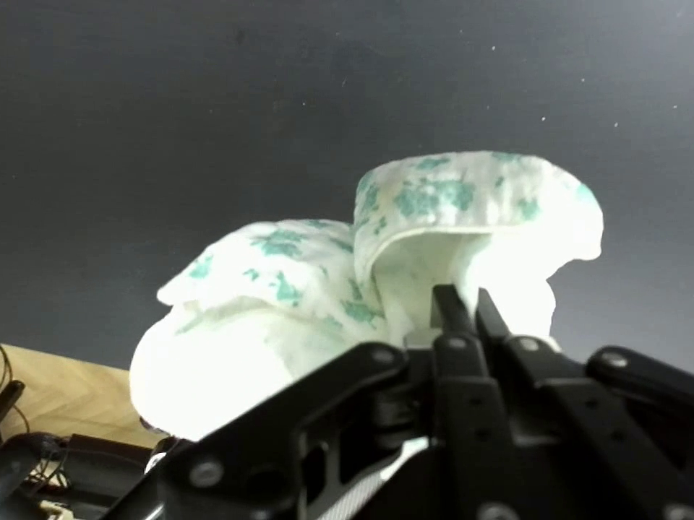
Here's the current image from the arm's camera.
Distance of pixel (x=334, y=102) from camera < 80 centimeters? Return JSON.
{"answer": true}
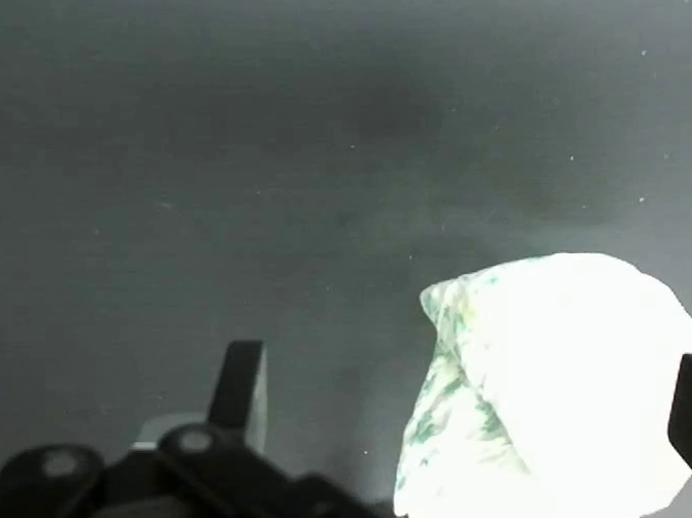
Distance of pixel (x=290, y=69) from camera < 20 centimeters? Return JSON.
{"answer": false}
